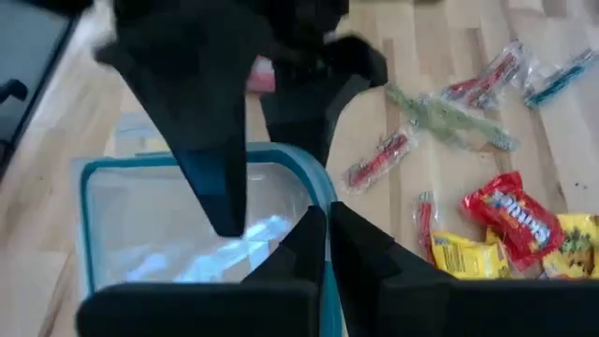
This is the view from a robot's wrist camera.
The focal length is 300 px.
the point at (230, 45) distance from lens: 8.8 cm
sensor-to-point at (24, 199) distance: 30.4 cm
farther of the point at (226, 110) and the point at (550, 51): the point at (550, 51)
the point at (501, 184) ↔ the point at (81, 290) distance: 39.6 cm
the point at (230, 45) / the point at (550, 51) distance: 44.7 cm
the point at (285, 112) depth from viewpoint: 14.5 cm
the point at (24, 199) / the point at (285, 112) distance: 32.0 cm
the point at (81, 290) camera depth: 26.5 cm
